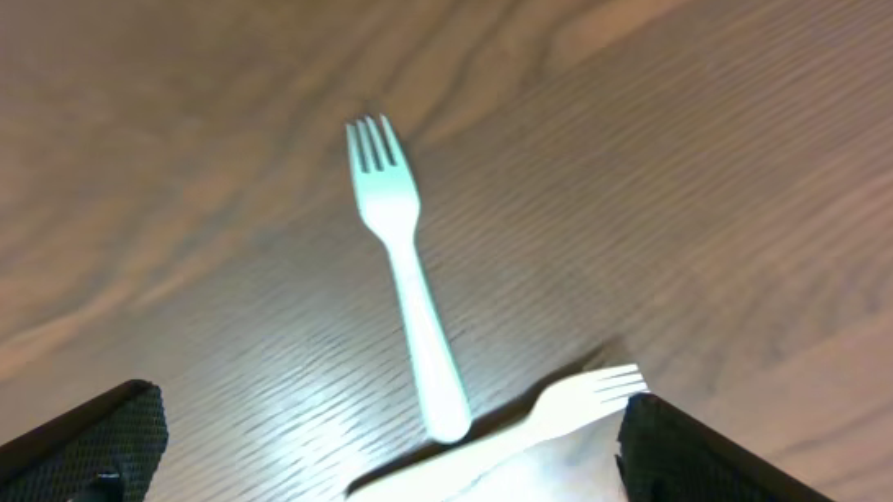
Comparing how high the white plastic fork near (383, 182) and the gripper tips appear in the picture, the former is higher.
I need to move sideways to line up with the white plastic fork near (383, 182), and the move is 0.3cm to the left.
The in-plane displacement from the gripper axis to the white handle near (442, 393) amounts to 2.5cm to the right and 10.2cm down.
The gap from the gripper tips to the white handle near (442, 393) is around 16.4cm.
